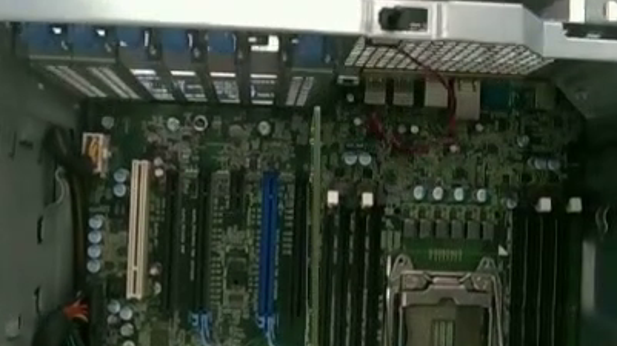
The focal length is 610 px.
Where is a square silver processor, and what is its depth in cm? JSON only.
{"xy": [442, 340], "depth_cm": 39.0}
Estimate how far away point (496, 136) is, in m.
0.40
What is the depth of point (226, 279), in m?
0.39
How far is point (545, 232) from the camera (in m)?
0.40
